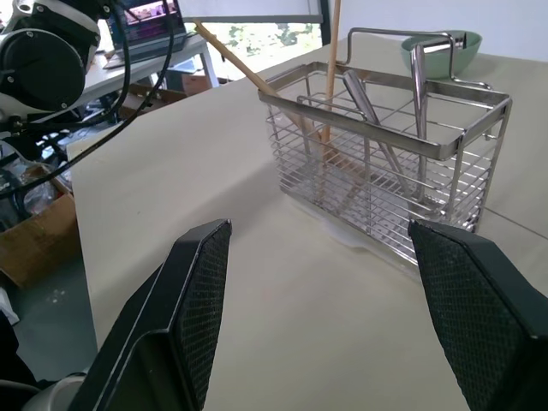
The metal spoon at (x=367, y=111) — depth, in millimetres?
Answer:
242
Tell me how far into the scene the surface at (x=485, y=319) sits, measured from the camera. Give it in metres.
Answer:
0.064
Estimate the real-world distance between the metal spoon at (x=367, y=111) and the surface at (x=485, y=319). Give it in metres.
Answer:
0.201
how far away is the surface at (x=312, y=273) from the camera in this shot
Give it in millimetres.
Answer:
316
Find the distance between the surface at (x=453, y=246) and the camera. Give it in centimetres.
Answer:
7.6
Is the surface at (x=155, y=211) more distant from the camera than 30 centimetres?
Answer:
yes
